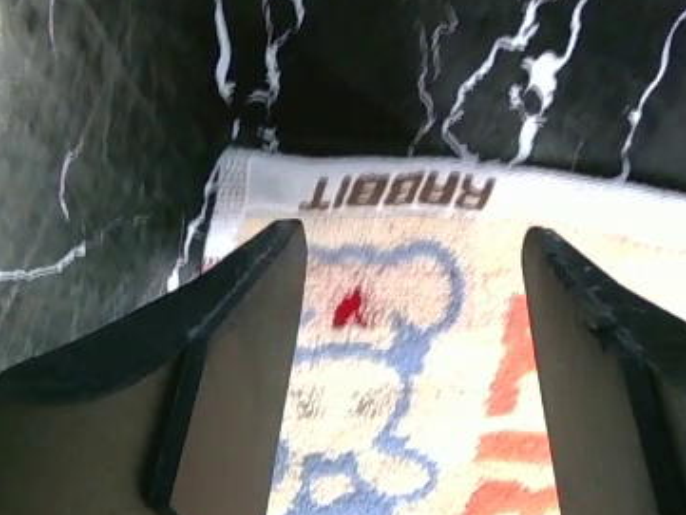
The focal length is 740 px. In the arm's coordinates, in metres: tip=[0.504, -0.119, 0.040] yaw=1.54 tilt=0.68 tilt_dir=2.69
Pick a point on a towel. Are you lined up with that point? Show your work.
Towel: pixel (413, 483)
Spot straight below the gripper: (379, 205)
Error right in the image ≈ 0.010 m
Error up in the image ≈ -0.081 m
Image right, in the arm's axes = (cos(yaw), sin(yaw)) = (cos(1.54), sin(1.54)) = (0.031, 1.000)
Image up, in the arm's axes = (-sin(yaw), cos(yaw)) = (-1.000, 0.031)
Move = error right * image right + error up * image up = 0.010 * (0.031, 1.000) + (-0.081) * (-1.000, 0.031) = (0.081, 0.007) m
Target = tip + move = (0.504, -0.119) + (0.081, 0.007) = (0.585, -0.112) m
Distance to move = sqrt(0.081^2 + 0.007^2) = 0.081 m
Lined up (within 0.02 m)? 0.081 >= 0.02, so no
